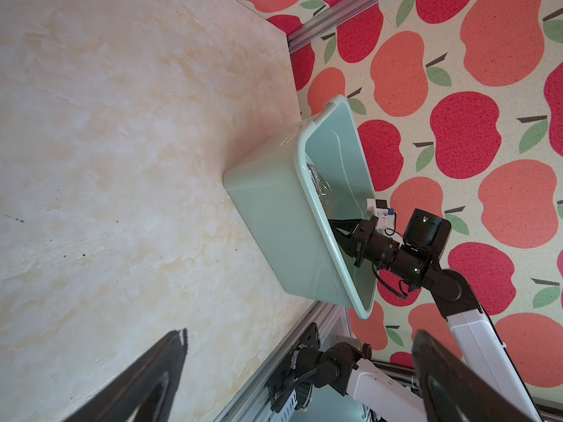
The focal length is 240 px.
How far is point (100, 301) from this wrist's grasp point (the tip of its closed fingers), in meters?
0.297

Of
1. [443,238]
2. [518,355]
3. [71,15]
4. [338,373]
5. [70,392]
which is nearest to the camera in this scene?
[70,392]

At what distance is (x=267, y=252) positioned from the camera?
0.491 metres

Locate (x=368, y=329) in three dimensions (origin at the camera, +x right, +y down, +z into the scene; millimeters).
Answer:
(300, 376, 788)

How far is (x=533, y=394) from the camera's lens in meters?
0.541

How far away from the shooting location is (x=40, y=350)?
0.253 m

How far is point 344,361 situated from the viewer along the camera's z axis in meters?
0.471

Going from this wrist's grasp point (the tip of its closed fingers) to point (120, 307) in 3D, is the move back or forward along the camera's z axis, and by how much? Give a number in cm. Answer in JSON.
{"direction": "forward", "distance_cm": 21.2}

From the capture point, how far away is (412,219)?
15.61 inches

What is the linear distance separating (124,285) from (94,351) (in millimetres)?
69

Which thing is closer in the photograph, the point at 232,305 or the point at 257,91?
the point at 232,305

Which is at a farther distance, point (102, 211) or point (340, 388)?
point (340, 388)

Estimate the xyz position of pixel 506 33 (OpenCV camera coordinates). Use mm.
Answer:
(467, -345, 449)

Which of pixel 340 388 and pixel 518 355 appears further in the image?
pixel 518 355

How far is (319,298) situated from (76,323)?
1.165 feet

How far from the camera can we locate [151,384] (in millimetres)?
79

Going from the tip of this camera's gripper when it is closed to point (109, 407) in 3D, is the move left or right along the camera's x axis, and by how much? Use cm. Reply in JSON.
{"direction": "left", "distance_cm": 5.1}

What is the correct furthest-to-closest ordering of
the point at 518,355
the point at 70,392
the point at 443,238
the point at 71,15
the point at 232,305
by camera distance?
the point at 518,355
the point at 232,305
the point at 443,238
the point at 71,15
the point at 70,392

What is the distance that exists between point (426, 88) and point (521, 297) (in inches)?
20.58

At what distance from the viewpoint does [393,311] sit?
723mm

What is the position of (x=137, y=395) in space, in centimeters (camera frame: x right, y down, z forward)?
(-4.2, 5.1, 7.3)

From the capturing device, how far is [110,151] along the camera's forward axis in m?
0.313

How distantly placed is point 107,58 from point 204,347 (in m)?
0.406

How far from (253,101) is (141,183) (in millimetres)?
305

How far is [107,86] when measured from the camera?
31.7 centimetres

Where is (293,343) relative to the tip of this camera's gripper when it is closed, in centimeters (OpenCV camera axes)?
(2.3, 24.0, 46.0)

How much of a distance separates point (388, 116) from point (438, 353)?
2.151 feet
